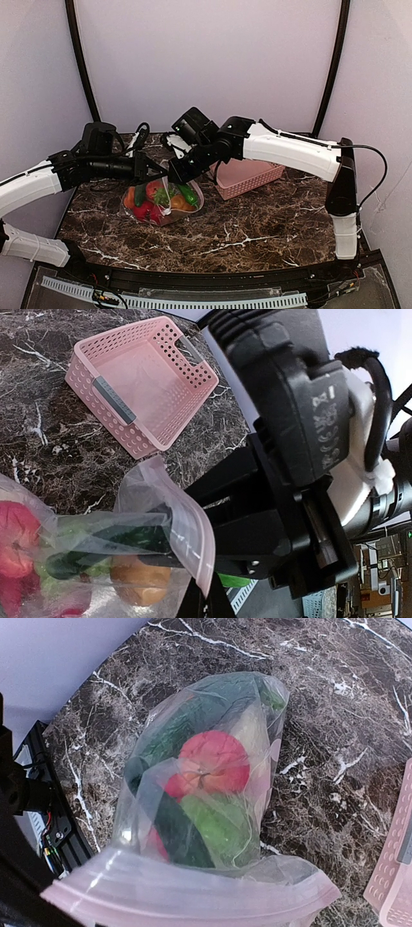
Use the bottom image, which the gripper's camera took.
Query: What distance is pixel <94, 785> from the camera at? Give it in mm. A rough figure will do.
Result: 357 mm.
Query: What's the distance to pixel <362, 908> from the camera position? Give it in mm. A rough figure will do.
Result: 213 mm.
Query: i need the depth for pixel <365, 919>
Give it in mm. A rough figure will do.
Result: 207 mm.
